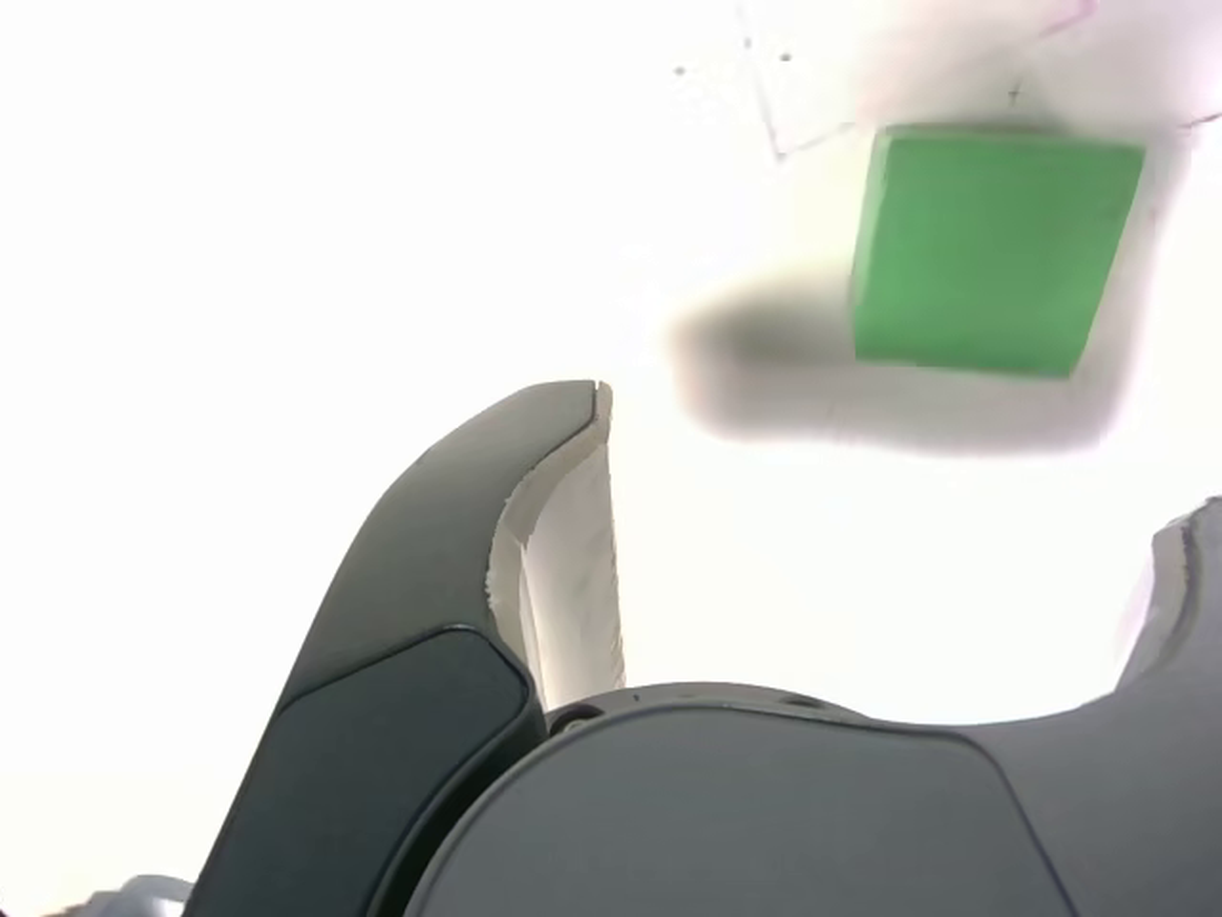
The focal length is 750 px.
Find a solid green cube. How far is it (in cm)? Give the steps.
Position in the image: (990, 230)
Endpoints: (983, 369), (1006, 131)
Size in pixels = sqrt((1006 - 983)^2 + (369 - 131)^2) = 239 px
Physical size ≈ 4.2 cm
Depth = focal length * physical size / size in pixels = 750 * 4.2 / 239 = 13.2 cm
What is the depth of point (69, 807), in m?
0.384
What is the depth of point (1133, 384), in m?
0.172
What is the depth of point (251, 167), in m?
0.203
